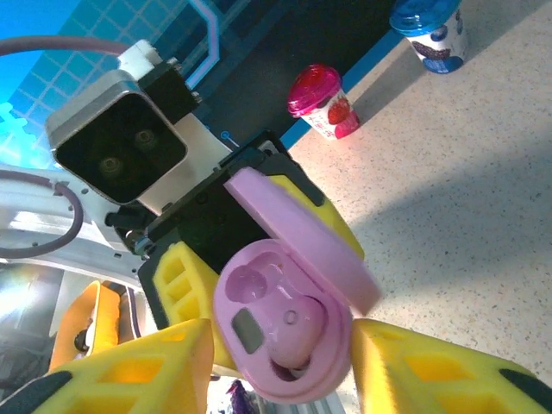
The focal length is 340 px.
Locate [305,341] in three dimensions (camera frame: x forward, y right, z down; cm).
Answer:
(9.7, 0.8, 3.8)

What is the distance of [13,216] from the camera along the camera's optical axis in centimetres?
30.8

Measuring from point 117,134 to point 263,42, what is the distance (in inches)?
22.34

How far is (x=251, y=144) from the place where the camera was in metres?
0.18

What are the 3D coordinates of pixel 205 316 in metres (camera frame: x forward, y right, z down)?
(0.122, -0.026, 0.039)

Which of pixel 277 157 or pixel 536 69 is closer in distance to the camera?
pixel 277 157

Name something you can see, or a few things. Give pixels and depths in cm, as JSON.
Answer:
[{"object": "case", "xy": [259, 345], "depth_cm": 10.3}]

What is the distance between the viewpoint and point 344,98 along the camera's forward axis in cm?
53.3

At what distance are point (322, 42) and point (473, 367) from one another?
2.272ft

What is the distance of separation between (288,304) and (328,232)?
3.1cm

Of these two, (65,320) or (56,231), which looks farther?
(65,320)

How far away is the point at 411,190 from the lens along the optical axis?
1.460ft

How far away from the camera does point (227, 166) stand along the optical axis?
0.547 ft

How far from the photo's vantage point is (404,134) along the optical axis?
1.643ft

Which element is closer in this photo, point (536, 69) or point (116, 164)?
point (116, 164)

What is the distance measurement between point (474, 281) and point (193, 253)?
1.020ft

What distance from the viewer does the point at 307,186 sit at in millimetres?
139

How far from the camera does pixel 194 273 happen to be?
13.5cm
